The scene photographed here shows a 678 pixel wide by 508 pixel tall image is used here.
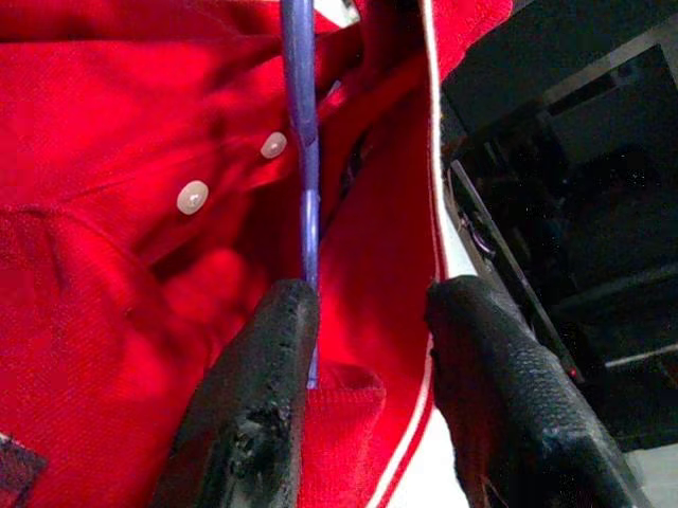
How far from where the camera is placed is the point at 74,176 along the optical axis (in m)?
0.12

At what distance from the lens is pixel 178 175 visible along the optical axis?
13.9cm

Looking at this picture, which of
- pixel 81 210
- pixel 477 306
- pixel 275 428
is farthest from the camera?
pixel 81 210

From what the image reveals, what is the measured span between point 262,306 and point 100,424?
0.04 m

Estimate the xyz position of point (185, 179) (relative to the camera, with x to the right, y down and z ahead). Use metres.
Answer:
(-0.051, -0.024, 0.143)

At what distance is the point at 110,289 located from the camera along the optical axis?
0.10 meters

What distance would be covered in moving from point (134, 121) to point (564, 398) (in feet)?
0.43

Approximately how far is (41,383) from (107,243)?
0.123ft

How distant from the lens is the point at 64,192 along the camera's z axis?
11.3 cm

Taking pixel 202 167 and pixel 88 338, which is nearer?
pixel 88 338

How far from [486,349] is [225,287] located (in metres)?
0.13

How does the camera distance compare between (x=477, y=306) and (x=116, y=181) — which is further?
(x=116, y=181)

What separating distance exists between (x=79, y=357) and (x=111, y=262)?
0.088ft

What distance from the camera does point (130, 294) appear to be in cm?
10.9

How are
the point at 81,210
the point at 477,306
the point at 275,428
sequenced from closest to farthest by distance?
the point at 275,428, the point at 477,306, the point at 81,210

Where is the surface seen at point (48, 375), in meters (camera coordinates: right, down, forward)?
(-0.058, 0.025, 0.085)

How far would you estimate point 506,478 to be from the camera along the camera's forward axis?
0.192ft

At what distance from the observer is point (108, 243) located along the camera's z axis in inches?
4.34

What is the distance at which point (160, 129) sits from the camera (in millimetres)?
136

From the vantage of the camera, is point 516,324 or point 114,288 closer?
point 516,324

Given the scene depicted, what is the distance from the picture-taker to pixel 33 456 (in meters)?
0.08

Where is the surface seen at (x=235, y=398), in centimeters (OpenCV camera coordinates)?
(-1.5, 2.1, 6.1)
